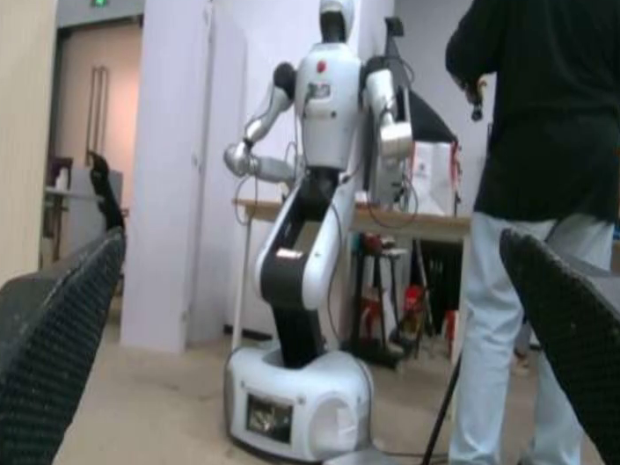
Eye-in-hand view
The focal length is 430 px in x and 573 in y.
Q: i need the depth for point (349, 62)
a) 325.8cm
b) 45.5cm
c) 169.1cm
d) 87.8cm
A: c
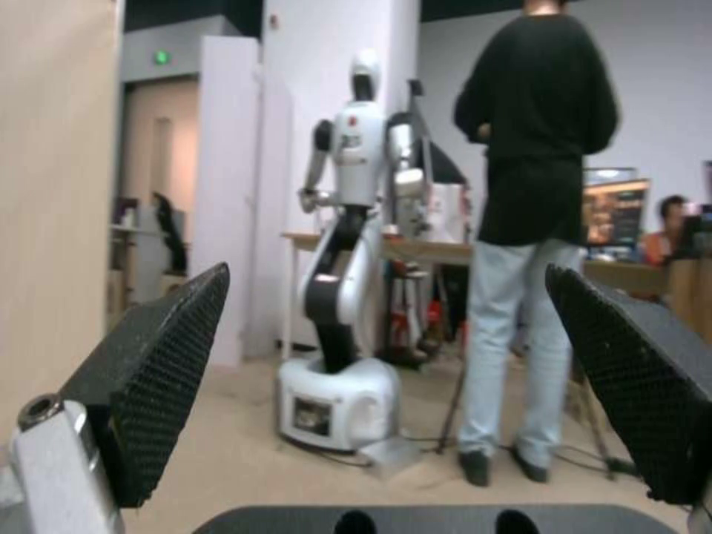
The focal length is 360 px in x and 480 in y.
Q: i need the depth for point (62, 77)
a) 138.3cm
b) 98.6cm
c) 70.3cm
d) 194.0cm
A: a
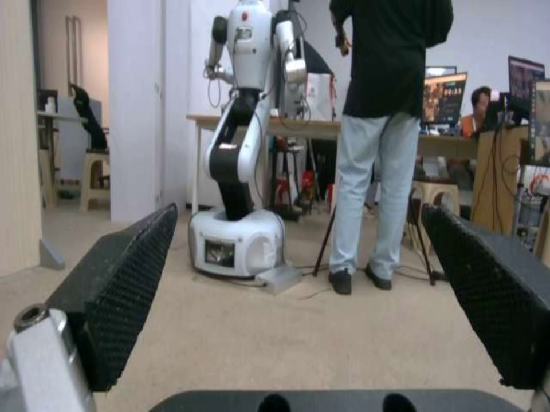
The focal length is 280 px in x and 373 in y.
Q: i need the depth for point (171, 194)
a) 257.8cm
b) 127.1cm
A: a
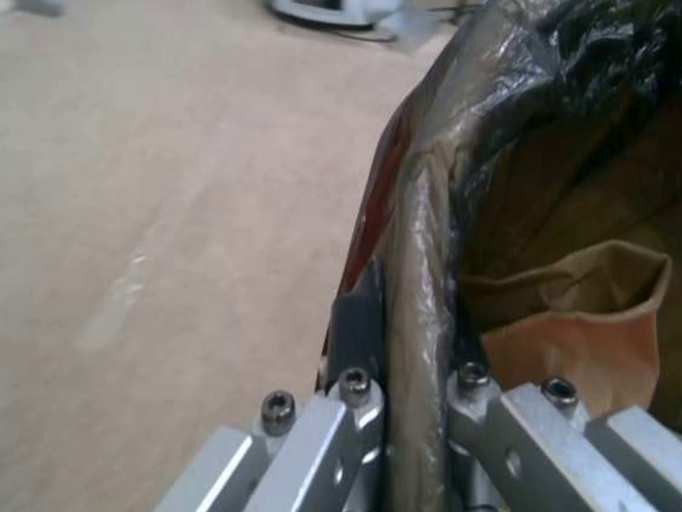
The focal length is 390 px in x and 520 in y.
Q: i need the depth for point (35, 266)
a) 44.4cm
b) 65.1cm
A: b
